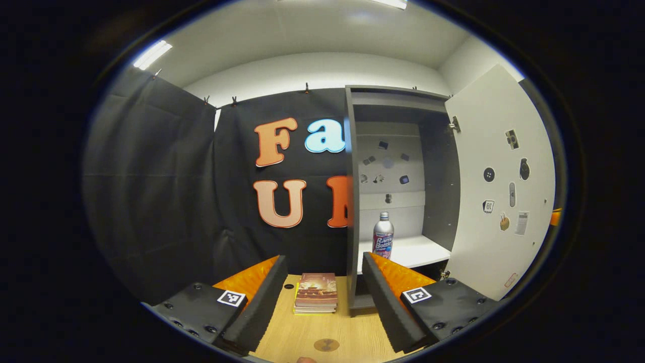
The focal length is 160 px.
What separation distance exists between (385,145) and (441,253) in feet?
1.955

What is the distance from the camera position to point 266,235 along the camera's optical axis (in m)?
0.961

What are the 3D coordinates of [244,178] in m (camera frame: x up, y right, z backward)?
(0.045, -0.506, -0.960)

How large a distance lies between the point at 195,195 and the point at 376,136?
3.481ft

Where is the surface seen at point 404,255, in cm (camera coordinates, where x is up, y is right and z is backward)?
(-29.9, 30.7, -48.9)

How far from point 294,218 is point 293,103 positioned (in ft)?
2.765

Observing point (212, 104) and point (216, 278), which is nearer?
point (216, 278)

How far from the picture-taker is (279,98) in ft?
3.118

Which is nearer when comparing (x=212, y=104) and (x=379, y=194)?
(x=379, y=194)

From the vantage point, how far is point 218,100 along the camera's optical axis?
100.8cm

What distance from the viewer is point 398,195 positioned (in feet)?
2.267

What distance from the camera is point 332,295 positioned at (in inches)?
20.52

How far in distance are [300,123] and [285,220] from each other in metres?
0.681

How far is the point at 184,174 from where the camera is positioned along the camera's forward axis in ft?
2.178

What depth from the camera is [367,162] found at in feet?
2.353

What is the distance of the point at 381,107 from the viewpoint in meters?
0.460

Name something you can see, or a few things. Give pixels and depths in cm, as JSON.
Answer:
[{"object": "cabinet", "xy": [398, 101], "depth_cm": 43.5}]

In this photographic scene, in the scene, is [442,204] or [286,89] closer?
[442,204]
